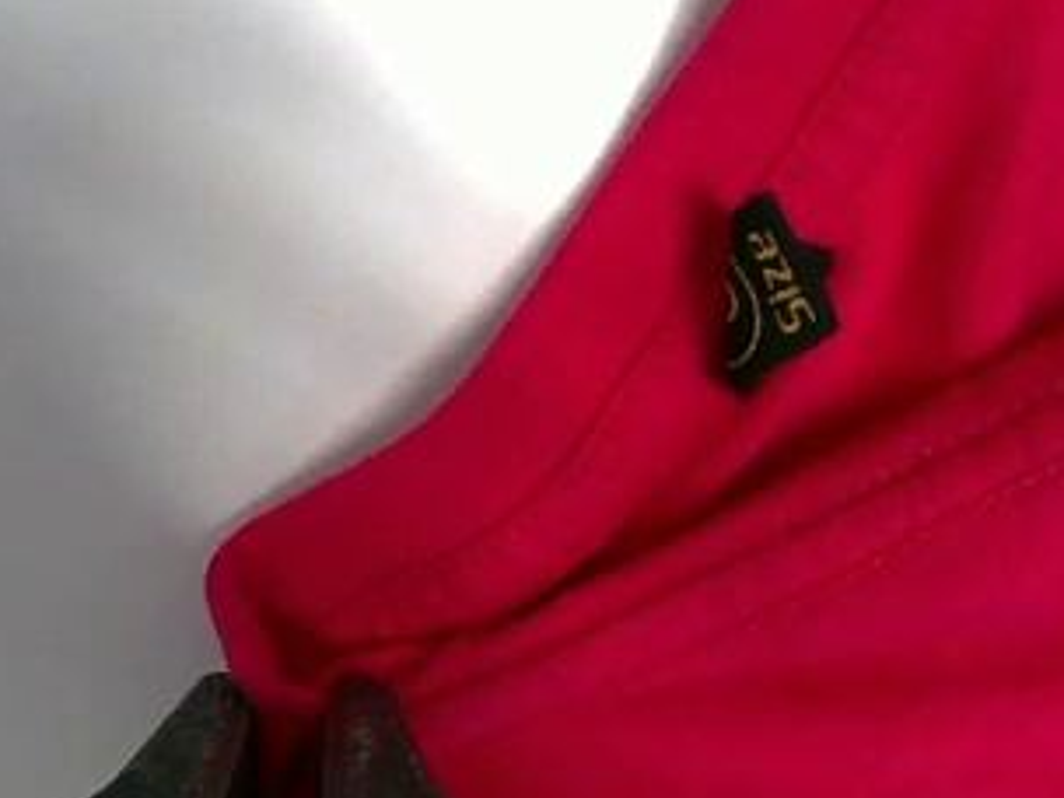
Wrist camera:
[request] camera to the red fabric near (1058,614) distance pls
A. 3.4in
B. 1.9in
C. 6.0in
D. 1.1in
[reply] C
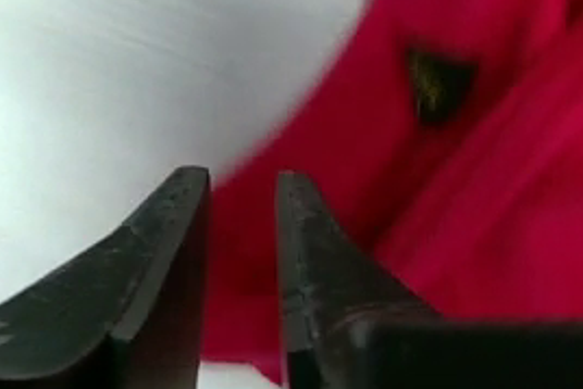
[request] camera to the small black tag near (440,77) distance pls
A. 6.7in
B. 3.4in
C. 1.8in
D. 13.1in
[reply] A
